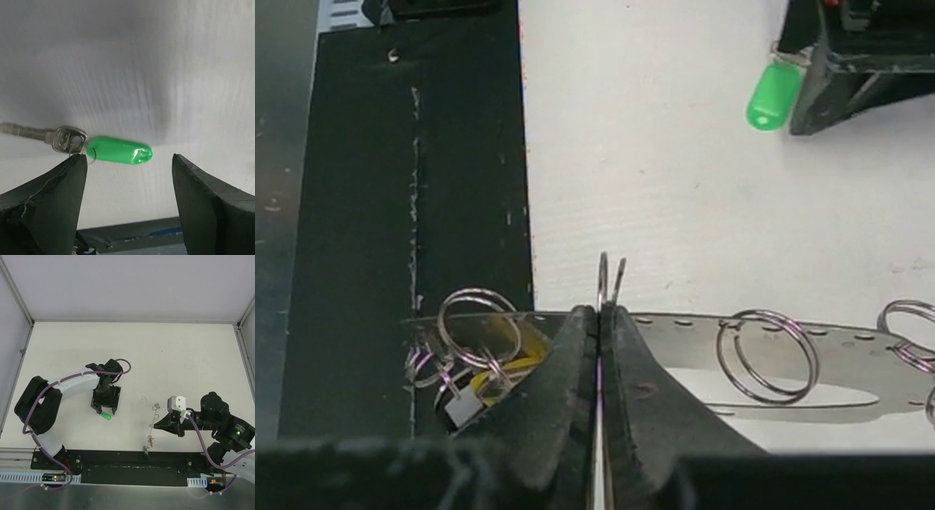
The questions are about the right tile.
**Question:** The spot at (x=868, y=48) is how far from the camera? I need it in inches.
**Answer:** 11.7 inches

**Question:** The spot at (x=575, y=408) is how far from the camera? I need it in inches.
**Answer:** 3.6 inches

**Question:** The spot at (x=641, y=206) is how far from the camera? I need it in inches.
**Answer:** 15.0 inches

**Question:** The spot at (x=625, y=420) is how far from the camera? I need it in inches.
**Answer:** 3.4 inches

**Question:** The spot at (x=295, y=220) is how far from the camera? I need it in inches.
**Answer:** 15.3 inches

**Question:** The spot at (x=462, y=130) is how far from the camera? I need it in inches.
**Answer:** 16.0 inches

